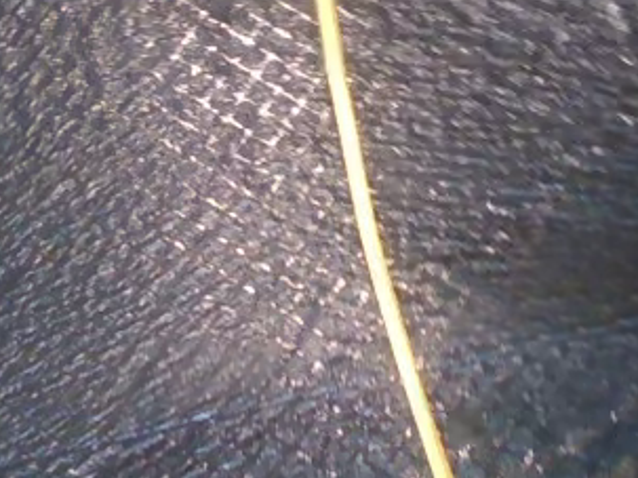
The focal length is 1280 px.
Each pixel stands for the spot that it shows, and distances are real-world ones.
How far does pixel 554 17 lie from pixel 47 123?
175 mm

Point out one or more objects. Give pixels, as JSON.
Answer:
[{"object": "cable", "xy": [369, 234]}]

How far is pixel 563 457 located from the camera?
0.397 m

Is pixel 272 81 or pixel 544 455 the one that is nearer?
pixel 544 455

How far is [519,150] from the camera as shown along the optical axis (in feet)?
1.397

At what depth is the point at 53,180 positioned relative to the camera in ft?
1.384

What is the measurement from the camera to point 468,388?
40.4 cm

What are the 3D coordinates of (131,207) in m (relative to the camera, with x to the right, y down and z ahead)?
(-0.061, -0.010, 0.420)

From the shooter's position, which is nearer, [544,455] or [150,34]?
[544,455]

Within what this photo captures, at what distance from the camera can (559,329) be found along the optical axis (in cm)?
40.9

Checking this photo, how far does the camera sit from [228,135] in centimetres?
42.6

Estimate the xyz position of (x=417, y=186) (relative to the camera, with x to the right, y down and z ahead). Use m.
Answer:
(0.033, -0.017, 0.422)

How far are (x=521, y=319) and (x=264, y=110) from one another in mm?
109

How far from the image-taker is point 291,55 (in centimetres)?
43.3

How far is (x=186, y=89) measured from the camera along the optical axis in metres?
0.430

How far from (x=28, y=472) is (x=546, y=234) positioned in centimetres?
18.1

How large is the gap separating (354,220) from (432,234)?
2.6cm
